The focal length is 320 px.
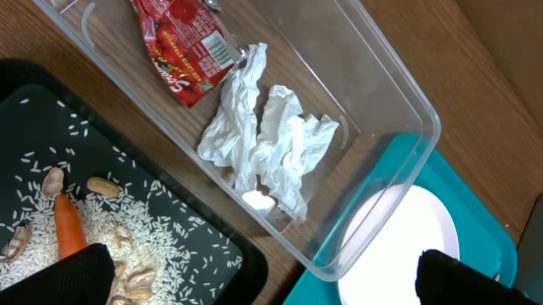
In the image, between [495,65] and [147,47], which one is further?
[495,65]

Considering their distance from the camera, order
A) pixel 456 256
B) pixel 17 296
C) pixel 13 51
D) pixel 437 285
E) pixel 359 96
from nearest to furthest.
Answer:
1. pixel 17 296
2. pixel 437 285
3. pixel 13 51
4. pixel 359 96
5. pixel 456 256

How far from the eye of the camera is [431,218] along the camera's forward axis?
0.414 meters

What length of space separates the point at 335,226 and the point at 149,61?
0.257 metres

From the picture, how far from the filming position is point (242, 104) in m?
0.300

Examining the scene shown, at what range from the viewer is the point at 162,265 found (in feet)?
0.947

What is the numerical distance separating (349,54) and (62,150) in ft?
0.875

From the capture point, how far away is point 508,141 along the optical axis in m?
0.501

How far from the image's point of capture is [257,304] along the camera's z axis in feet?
1.080

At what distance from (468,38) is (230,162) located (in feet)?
1.330

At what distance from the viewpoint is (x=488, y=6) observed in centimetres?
44.1

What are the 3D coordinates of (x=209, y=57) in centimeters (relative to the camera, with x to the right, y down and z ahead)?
(-5.4, -8.2, 27.7)

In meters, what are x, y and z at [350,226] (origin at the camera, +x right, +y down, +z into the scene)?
(0.084, 0.079, 0.344)

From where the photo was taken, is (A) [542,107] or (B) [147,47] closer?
(B) [147,47]

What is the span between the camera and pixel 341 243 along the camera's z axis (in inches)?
12.82

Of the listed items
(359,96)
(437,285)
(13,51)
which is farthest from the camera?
(359,96)

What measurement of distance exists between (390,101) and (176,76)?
0.668 feet

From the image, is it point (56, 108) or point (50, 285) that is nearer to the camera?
point (50, 285)

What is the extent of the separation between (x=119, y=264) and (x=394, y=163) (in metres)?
0.321

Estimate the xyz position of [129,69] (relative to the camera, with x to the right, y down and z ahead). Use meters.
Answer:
(-0.126, -0.074, 0.281)

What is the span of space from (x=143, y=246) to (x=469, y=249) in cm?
43.3

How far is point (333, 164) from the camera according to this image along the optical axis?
1.208 ft

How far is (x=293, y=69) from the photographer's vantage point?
1.145ft
